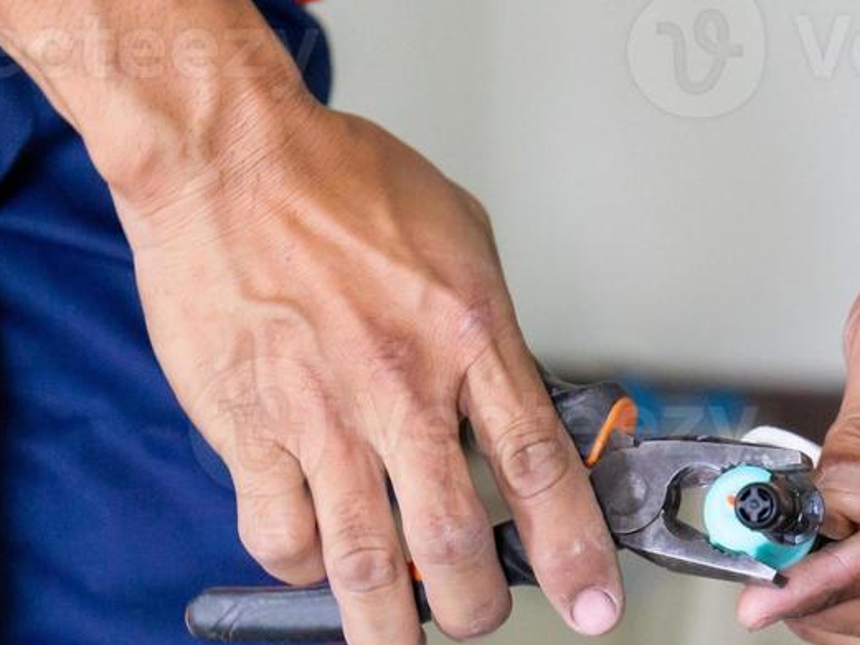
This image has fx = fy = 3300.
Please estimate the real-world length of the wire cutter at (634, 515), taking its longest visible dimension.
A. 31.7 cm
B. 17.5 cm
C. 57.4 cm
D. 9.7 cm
B

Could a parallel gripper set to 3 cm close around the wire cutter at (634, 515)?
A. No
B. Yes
A

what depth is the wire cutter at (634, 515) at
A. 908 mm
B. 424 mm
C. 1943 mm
A

